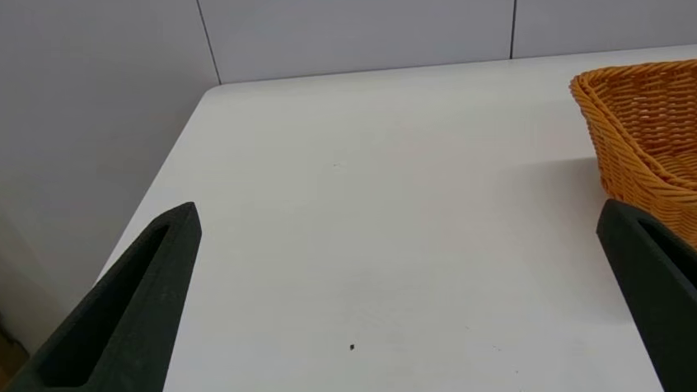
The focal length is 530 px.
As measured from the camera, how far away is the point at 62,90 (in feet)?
2.488

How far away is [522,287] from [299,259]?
0.179 m

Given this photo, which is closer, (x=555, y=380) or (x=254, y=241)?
(x=555, y=380)

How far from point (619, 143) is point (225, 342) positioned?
1.031 ft

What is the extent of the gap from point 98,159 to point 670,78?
751 mm

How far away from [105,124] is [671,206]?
72.6 cm

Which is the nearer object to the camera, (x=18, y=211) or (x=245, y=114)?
(x=245, y=114)

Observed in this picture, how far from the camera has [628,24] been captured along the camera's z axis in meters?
0.684

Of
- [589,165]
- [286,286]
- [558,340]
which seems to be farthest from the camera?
[589,165]

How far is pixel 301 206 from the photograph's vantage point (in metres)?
0.497

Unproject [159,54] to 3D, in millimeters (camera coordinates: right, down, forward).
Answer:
(-248, -184, 725)

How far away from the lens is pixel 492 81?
0.670 meters

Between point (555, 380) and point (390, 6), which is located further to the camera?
point (390, 6)

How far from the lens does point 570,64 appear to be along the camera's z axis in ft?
2.243

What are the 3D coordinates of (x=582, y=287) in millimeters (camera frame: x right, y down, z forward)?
(173, 68, 381)

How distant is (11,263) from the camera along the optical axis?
96.4 centimetres

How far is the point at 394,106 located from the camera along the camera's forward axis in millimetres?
638

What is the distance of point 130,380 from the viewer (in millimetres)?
81

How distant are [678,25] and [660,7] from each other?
0.123 feet

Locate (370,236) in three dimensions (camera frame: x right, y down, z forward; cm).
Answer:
(1.9, 3.5, 45.2)

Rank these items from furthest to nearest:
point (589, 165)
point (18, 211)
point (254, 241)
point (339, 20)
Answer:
point (18, 211) > point (339, 20) > point (589, 165) > point (254, 241)

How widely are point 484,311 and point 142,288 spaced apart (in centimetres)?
31.9

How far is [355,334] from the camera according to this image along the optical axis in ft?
1.210
